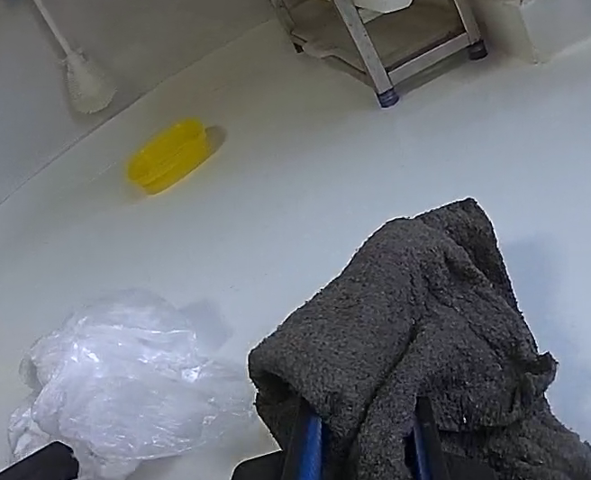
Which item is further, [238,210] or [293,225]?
[238,210]

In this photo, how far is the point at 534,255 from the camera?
19.5 centimetres

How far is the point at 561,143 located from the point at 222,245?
0.185m

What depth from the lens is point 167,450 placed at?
20.3cm

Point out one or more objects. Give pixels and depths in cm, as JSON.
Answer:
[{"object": "bag", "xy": [124, 386], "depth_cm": 21.4}, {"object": "dark grey rag", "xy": [412, 325], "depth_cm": 12.1}]

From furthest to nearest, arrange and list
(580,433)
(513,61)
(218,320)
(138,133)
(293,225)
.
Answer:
(138,133), (513,61), (293,225), (218,320), (580,433)

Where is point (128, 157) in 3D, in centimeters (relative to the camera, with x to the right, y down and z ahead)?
(-16.6, -8.3, 52.9)

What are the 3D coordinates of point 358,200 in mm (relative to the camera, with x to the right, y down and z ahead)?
(31, -20, 278)

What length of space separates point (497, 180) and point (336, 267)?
0.273ft

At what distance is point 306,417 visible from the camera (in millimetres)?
103

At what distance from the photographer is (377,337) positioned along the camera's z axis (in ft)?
0.380

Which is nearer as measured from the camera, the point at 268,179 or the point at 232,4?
the point at 268,179

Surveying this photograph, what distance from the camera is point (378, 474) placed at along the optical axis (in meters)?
0.095

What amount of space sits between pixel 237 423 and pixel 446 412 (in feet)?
0.371

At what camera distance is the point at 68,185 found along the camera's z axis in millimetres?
533

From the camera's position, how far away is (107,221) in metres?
0.429

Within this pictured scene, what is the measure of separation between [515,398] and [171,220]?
11.51 inches

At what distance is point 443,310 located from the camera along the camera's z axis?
12.5 centimetres
